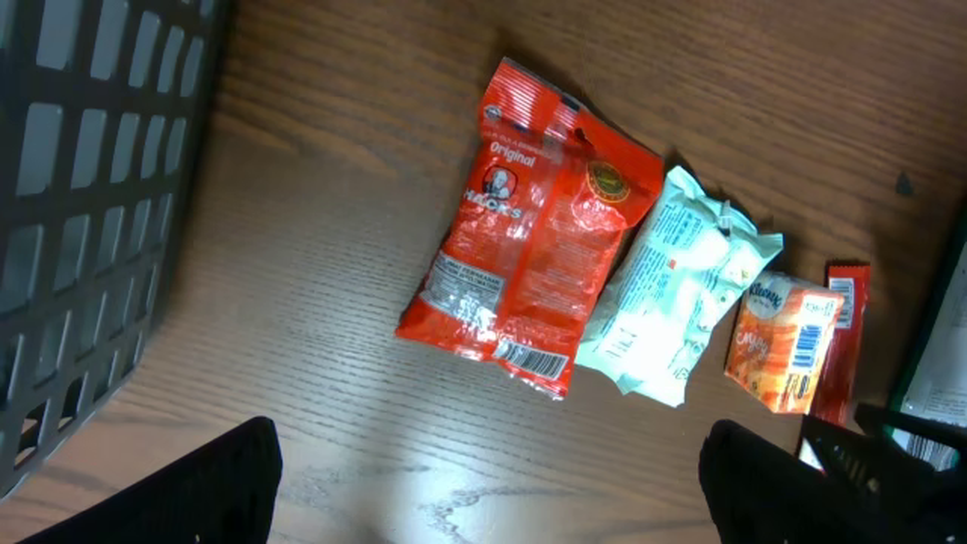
### the move from the red snack bag @ (565, 180) to the red snack packet @ (827, 401) in camera left/right, up/down, forward/back? Give it in millimeters. Positive means right and down and forward. Return JSON.
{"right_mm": 191, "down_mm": 136, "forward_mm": 74}

### Going from the pale green pouch @ (700, 254) to the red snack bag @ (565, 180), what are the camera-frame left/right, up/down and forward/back distances? Give it in millimeters. Count right and down and forward as positive. Return JSON.
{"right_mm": -82, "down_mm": -38, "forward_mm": -24}

